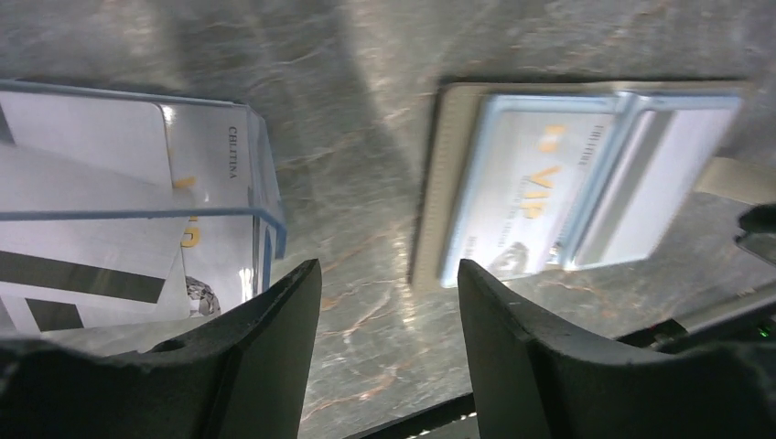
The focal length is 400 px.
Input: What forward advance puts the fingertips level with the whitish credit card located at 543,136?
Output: approximately 4.2cm
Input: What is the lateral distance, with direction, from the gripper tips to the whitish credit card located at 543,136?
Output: right by 6.0cm
